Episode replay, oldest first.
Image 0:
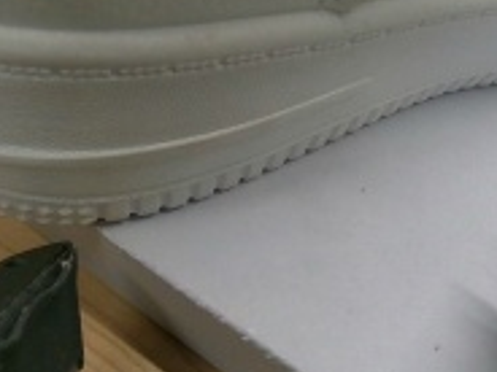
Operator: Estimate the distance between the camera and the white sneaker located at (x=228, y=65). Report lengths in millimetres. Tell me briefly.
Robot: Maybe 87 millimeters.
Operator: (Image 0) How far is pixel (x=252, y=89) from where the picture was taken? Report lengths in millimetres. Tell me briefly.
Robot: 93 millimeters.
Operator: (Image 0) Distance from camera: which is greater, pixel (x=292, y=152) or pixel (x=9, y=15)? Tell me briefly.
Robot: Farther: pixel (x=292, y=152)
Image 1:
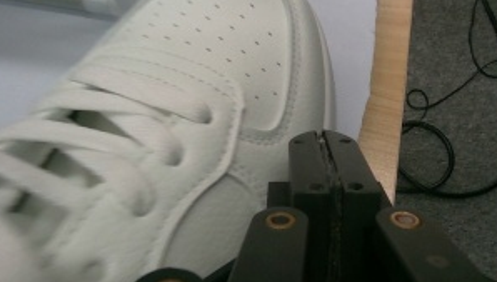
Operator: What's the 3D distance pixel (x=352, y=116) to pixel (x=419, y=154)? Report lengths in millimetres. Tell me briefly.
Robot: 754 millimeters
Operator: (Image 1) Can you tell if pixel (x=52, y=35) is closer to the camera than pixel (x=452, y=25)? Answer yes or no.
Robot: Yes.
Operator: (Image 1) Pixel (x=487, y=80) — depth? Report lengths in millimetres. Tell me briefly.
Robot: I'd estimate 869 millimeters.
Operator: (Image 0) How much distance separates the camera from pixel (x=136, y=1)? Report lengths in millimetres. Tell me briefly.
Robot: Roughly 75 millimeters from the viewpoint.
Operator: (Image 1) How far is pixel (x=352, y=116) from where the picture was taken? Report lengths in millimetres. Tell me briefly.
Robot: I'd estimate 172 millimeters.
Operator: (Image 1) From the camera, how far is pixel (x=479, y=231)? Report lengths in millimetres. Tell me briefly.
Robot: Somewhere near 742 millimeters.
